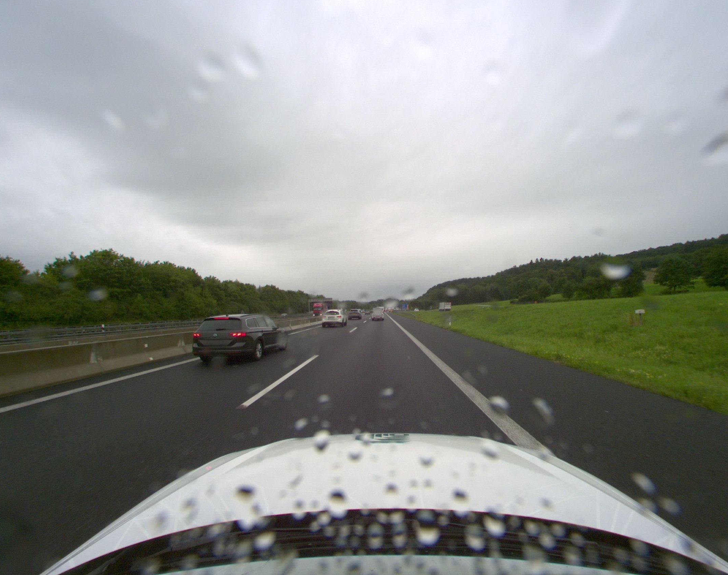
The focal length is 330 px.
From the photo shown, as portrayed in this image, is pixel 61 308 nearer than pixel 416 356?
No

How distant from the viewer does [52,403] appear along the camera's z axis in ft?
19.2

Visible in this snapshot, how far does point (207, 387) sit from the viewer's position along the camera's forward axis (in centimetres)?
673

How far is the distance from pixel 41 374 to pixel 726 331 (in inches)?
690

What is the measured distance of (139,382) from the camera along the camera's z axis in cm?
749

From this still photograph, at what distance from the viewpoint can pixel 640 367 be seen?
278 inches

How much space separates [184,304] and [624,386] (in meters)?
84.9

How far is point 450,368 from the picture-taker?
26.7 ft

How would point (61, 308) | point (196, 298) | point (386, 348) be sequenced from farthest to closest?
point (196, 298) > point (61, 308) > point (386, 348)

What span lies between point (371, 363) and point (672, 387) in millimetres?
6543

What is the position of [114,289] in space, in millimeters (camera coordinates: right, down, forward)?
(-44479, 463, 61163)

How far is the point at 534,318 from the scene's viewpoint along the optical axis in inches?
848

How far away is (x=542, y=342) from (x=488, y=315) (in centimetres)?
2058

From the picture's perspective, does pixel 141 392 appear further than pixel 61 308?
No

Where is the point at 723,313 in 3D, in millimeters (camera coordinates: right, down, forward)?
(13123, 923, 11409)

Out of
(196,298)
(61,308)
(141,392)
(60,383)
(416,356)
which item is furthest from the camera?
(196,298)

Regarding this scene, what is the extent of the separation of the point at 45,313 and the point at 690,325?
6595cm

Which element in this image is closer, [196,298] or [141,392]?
[141,392]

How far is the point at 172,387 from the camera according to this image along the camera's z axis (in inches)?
267

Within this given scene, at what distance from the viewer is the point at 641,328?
464 inches

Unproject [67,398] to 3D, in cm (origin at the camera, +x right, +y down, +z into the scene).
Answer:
(-550, 206, 628)

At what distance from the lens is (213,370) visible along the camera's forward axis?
8.69 m

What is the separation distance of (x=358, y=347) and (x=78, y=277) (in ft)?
215
